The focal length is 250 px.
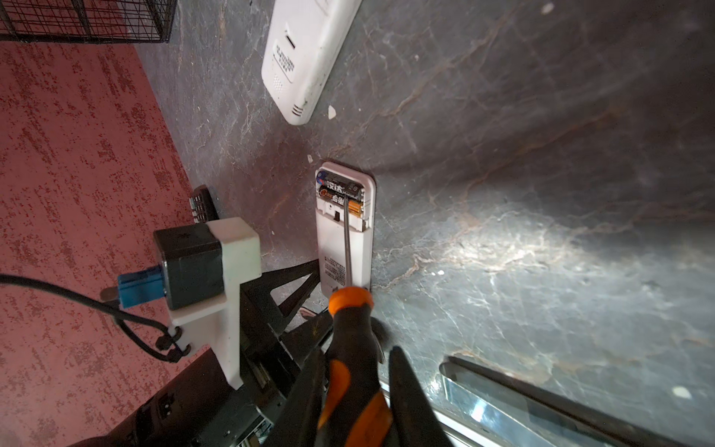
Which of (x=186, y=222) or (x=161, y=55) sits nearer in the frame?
(x=161, y=55)

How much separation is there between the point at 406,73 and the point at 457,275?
0.369 ft

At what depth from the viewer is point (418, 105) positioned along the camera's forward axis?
13.6 centimetres

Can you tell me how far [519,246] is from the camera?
4.84 inches

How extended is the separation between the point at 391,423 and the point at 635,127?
0.385 ft

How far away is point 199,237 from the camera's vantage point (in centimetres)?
12.9

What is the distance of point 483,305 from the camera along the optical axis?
0.15m

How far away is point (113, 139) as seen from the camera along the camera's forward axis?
525 mm

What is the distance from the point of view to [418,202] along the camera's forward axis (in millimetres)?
156

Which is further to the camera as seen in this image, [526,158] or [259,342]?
[259,342]

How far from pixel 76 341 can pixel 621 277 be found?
0.76 metres

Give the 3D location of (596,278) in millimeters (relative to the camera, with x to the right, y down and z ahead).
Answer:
(103, 24, 106)

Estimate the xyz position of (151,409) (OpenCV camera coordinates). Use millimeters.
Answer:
(-123, 110, 152)

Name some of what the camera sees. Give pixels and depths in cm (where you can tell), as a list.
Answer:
- black-and-blue battery [340,185]: 18.5 cm
- thin shaft [347,248]: 19.2 cm
- screwdriver [350,321]

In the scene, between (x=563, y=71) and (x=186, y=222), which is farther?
(x=186, y=222)

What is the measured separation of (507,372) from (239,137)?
12.95 inches

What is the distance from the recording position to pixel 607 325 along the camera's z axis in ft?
0.36

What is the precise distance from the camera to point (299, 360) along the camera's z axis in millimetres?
155
